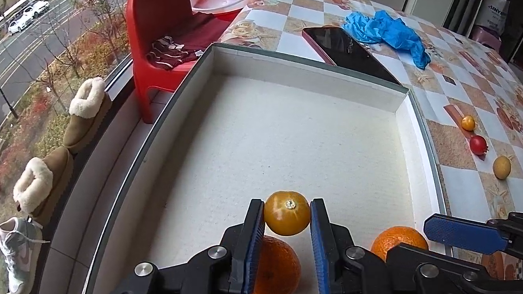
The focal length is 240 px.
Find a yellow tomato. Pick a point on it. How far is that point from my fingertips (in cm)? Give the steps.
Where the fingertips would meet: pixel (287, 207), depth: about 13.1 cm
Yellow tomato: pixel (286, 209), depth: about 10.9 cm
Forward = object depth - fingertip depth = 10.9 - 13.1 = -2.2 cm
Right of the fingertips: about 0.0 cm
Down from the fingertips: about -0.5 cm
Straight-line distance = sqrt(forward^2 + right^2 + down^2) = sqrt((-2.2)^2 + 0.0^2 + (-0.5)^2) = 2.3 cm
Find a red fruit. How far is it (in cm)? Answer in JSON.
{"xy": [478, 145], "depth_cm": 22.4}
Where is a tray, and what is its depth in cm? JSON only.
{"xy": [253, 124], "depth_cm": 20.7}
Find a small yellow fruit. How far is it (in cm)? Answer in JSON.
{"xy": [467, 122], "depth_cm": 25.2}
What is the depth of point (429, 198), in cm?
16.3
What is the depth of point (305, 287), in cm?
13.1
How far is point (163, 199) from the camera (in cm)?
15.0
